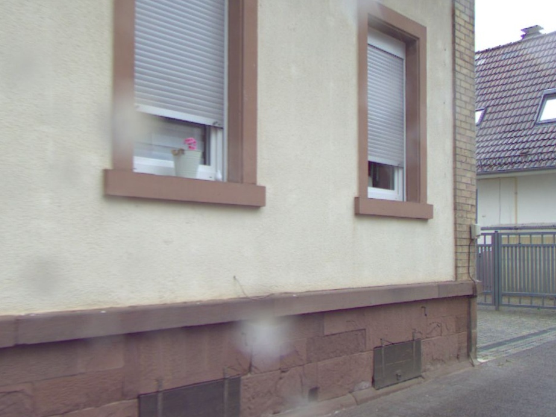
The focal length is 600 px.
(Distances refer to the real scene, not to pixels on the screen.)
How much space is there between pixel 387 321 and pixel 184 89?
3035 millimetres

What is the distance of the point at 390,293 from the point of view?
5957 mm

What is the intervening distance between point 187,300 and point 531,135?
17.6 metres

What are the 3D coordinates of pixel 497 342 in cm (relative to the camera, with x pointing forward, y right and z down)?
(909, 311, 186)

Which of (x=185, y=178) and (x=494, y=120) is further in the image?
(x=494, y=120)

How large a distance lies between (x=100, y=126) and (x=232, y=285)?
155cm

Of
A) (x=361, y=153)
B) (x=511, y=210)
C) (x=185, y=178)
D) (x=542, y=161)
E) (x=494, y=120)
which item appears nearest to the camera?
(x=185, y=178)

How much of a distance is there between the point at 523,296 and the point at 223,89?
14.4m

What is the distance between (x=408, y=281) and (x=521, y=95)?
16.6 m

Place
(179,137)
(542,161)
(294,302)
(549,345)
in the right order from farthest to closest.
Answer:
(542,161) > (549,345) > (294,302) > (179,137)

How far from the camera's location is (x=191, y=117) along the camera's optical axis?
4.44 m

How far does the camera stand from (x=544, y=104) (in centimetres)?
2013

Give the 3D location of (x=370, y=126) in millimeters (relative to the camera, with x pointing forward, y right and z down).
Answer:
(6324, 917, -799)

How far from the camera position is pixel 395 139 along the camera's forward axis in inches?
263

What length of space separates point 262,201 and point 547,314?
1009cm

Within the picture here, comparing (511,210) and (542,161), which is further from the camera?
(511,210)

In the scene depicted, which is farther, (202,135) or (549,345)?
(549,345)

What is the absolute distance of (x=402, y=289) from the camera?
6.15 metres

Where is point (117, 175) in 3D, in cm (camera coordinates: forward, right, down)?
(365, -101, -20)

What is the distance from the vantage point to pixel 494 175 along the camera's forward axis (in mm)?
19749

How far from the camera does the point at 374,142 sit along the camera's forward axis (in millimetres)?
6360

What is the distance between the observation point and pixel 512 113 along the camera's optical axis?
20.8 m

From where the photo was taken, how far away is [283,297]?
473 cm
